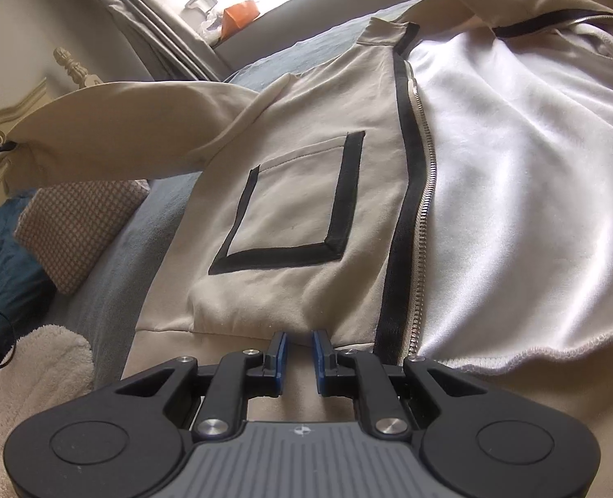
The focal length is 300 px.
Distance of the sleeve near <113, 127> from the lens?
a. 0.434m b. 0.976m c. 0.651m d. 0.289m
d
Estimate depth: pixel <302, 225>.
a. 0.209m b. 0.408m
a
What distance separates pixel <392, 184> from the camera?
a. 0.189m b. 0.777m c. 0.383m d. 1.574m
a
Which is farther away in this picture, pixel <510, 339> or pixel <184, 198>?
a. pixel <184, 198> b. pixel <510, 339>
a
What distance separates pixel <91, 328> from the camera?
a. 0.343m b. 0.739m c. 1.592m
a
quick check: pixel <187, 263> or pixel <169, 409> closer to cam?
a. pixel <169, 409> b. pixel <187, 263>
a
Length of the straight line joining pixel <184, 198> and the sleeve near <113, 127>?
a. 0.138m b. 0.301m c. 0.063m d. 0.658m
a
